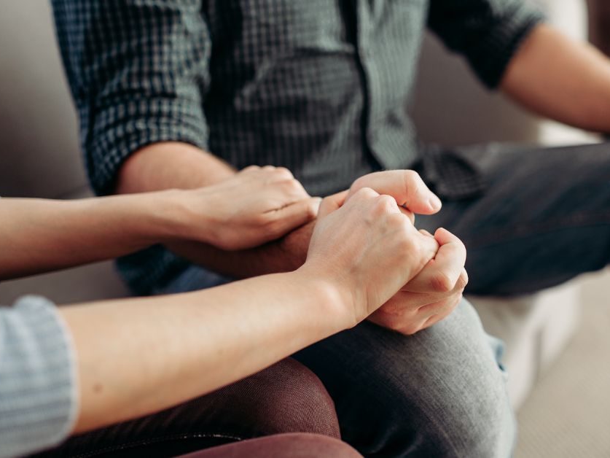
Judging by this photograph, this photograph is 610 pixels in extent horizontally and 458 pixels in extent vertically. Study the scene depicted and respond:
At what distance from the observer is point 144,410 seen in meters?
0.40

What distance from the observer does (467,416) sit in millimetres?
563

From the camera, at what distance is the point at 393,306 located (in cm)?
55

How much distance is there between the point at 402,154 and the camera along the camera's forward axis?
0.96 metres

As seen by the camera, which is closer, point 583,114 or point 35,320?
point 35,320

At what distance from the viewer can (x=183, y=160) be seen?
0.70 meters

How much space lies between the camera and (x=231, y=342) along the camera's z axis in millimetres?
414

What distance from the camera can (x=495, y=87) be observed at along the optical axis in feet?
3.35

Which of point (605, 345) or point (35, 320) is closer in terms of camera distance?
point (35, 320)

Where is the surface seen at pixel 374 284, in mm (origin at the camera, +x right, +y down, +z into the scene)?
(53, 42, 493)

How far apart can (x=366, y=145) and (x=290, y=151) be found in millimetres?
119

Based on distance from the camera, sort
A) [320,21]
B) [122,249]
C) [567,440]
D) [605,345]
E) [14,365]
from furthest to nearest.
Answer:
[605,345] → [567,440] → [320,21] → [122,249] → [14,365]

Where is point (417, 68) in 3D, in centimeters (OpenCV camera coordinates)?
(21, -30, 120)

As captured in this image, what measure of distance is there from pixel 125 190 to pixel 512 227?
1.60ft

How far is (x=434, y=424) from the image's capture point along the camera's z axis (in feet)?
1.84

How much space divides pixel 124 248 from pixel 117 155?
122mm

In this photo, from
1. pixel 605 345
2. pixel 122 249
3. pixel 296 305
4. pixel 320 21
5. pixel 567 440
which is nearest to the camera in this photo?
pixel 296 305

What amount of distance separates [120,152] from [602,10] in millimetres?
1764

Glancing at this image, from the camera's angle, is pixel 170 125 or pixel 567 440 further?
pixel 567 440

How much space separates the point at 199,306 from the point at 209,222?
203 millimetres

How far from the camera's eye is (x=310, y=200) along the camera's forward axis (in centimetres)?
62

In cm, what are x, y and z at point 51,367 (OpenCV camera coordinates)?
(-13, 7, 36)

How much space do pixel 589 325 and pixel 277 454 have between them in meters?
1.07
